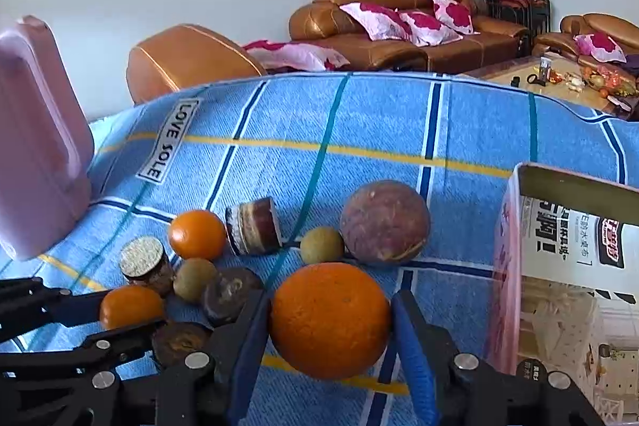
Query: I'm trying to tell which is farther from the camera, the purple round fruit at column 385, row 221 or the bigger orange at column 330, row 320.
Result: purple round fruit
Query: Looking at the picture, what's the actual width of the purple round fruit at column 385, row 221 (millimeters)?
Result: 50
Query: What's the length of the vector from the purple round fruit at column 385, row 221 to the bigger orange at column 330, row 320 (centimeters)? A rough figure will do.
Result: 7
